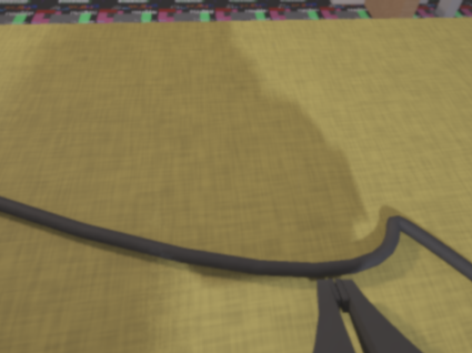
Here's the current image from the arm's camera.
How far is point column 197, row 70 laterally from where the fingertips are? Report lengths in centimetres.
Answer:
left 7.5 cm
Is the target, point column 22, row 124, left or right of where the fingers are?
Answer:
left
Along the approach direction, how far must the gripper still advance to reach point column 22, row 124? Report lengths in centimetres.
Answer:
approx. 5.7 cm
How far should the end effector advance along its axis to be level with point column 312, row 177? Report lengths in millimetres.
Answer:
approx. 45 mm
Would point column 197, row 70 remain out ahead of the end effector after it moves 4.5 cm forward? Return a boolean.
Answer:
true
